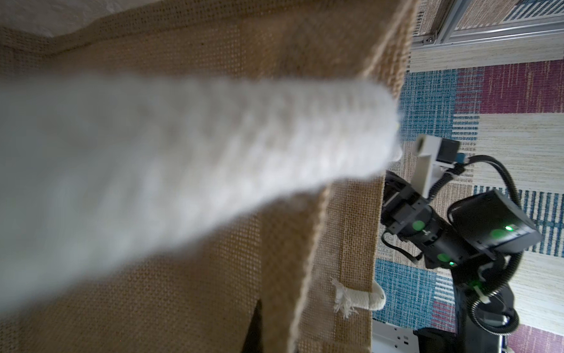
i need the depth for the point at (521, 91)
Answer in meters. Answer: Approximately 0.613 meters
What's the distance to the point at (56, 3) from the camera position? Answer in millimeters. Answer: Approximately 145 millimeters
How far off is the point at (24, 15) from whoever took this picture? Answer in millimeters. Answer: Approximately 134 millimeters
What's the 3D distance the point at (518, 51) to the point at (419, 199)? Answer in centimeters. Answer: Approximately 66.4 centimeters
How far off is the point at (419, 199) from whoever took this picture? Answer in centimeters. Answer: Approximately 29.9 centimeters
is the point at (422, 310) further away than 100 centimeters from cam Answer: No
